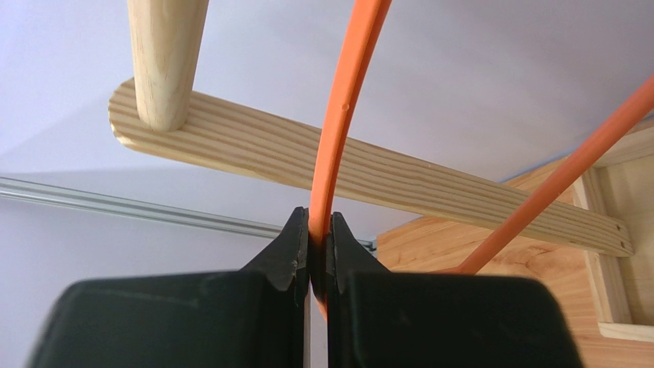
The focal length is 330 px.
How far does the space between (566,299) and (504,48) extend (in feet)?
1.234

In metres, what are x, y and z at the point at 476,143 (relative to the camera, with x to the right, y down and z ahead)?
(0.233, -0.060, 0.497)

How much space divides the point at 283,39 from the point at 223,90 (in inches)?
4.47

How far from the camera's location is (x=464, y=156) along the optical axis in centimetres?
53.0

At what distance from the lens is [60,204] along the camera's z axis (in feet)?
2.272

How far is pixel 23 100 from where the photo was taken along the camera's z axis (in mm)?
432

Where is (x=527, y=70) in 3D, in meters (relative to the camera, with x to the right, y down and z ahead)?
(0.231, -0.127, 0.369)

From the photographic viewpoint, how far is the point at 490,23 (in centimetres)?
31.8

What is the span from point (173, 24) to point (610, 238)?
1.682 ft

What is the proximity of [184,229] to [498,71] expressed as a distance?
2.381ft

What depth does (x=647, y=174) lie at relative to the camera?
41.8 centimetres

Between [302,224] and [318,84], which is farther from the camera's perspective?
[318,84]

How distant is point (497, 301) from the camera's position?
0.032 metres

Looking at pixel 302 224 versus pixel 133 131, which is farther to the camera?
pixel 133 131

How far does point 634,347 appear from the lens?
1.307 feet

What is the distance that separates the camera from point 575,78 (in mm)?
376

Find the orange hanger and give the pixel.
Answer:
(347, 99)

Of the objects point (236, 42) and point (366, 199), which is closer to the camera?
point (366, 199)
